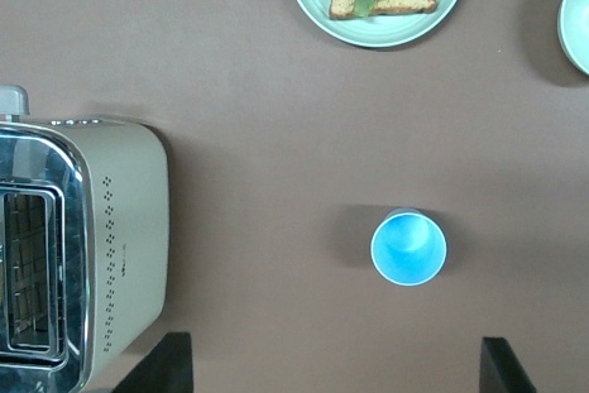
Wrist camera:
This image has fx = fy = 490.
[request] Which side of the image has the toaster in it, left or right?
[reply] Left
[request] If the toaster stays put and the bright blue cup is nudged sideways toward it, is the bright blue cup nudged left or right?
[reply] Left
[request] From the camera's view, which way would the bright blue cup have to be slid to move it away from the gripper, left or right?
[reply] Right
